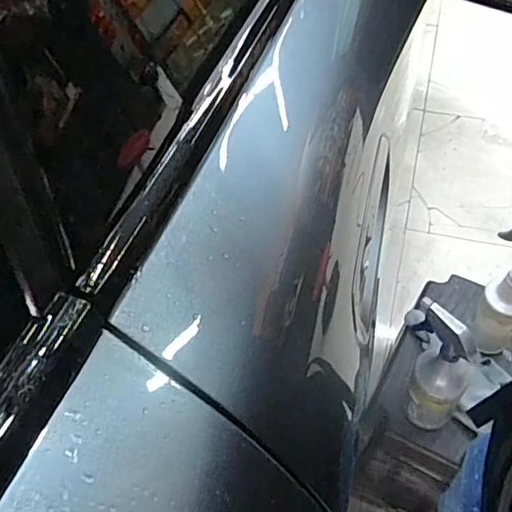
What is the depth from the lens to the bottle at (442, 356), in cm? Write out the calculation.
Edge pixels: (429, 298), (430, 430)
True size across the view: about 21.7 cm
Apparent size = sqrt((430 - 429)^2 + (430 - 298)^2) = 132 px
Focal length: about 550 px
Distance from the camera = focal length * true size / apparent size = 550 * 21.7 / 132 = 90.4 cm
